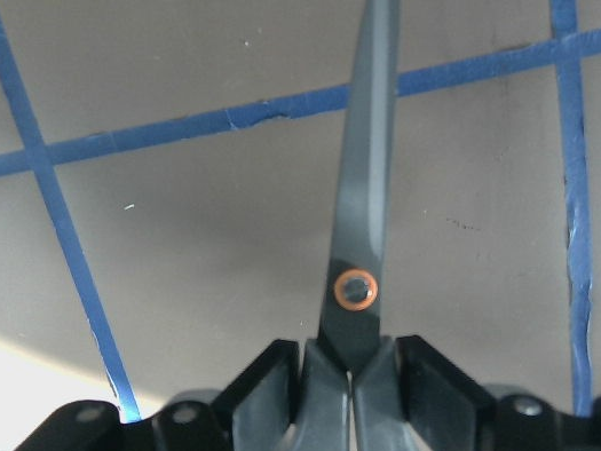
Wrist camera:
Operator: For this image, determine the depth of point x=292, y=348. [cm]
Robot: 14.2 cm
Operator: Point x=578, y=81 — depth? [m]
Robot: 0.227 m
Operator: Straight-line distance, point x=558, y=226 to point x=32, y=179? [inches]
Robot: 9.8 in
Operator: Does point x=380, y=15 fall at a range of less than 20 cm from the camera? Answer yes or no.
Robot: yes
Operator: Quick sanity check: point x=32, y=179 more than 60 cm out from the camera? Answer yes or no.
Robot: no
